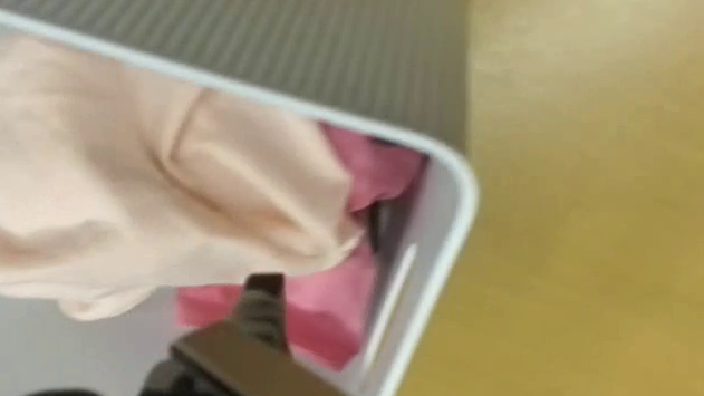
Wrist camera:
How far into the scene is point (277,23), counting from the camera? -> 31.2cm
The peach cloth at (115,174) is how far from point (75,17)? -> 8.8cm
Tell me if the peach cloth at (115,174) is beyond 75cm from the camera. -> no
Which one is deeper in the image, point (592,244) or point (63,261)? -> point (592,244)
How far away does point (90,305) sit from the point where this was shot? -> 47.5cm
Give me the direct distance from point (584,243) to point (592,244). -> 0.5cm
